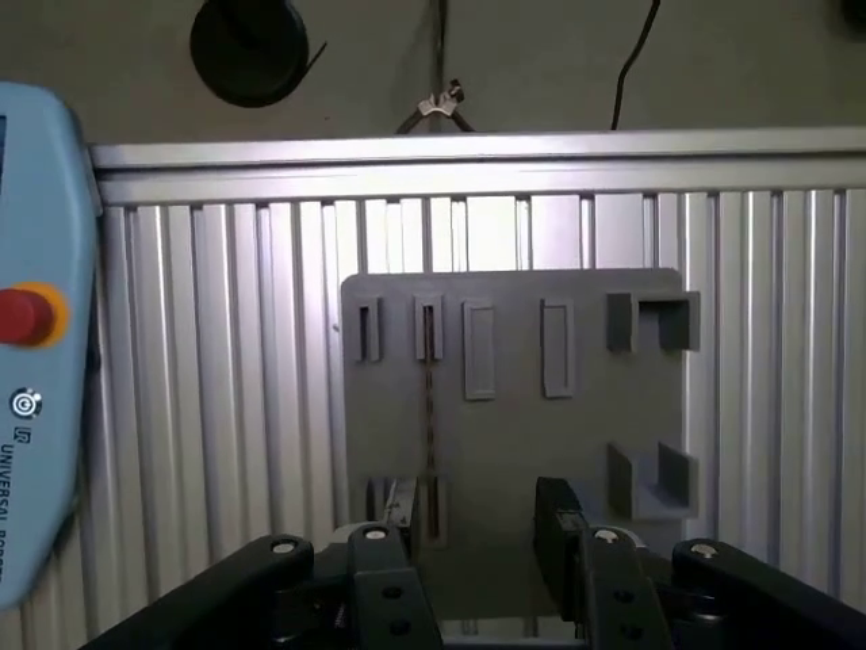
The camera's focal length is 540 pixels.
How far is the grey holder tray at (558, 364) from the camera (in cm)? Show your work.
True span ≈ 21.5 cm
Edges: (519, 273), (527, 615)
Span in the image = √((527 - 519)² + (615 - 273)²) = 342 px
Distance from the camera = focal length × true span / span in the image = 540 × 21.5 / 342 = 33.9 cm
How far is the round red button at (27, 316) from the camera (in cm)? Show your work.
True span ≈ 2.8 cm
Edges: (27, 290), (27, 344)
Span in the image = 344 - 290 = 54 px
Distance from the camera = focal length × true span / span in the image = 540 × 2.8 / 54 = 28.0 cm
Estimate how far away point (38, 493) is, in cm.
29.6
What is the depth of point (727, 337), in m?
0.332
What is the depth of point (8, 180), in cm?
28.6
